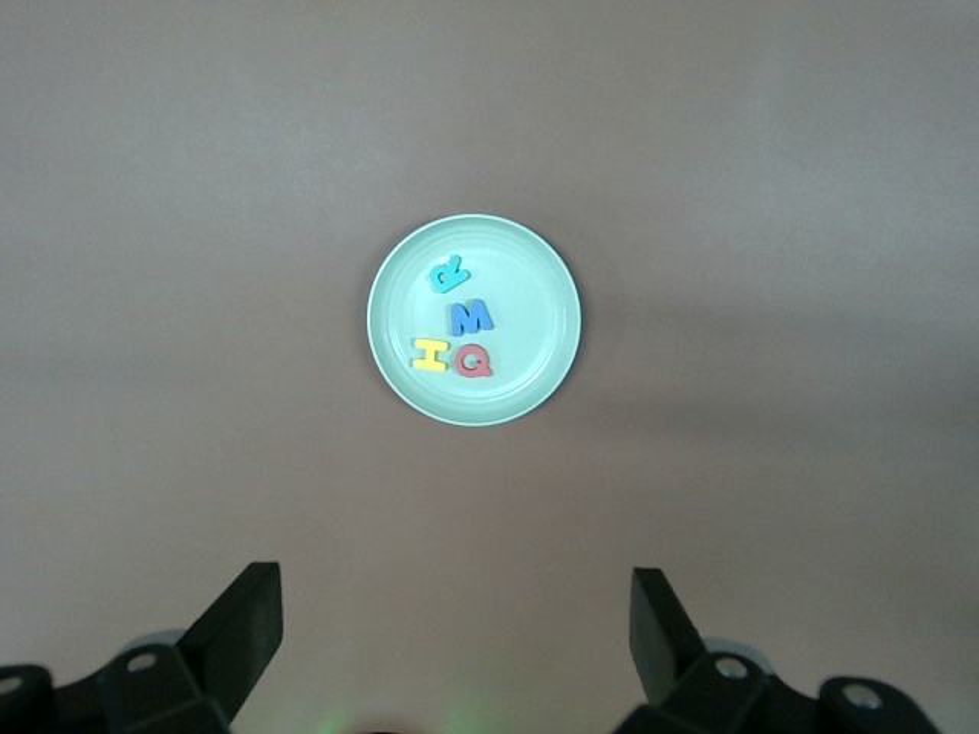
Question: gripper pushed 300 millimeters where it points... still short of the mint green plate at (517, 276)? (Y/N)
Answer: Y

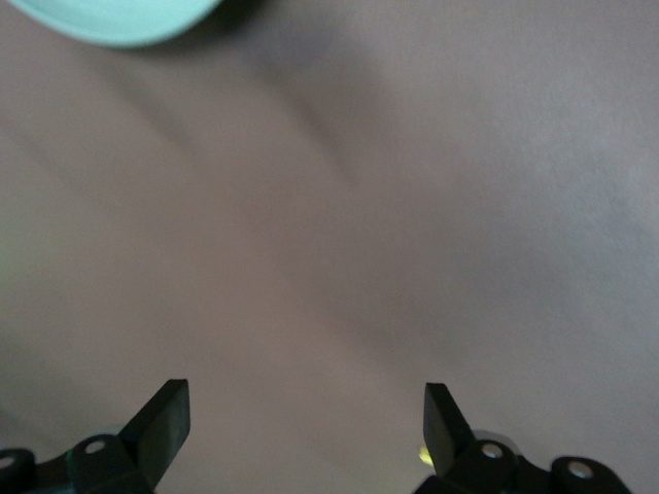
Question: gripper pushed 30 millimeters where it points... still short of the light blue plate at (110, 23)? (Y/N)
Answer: Y

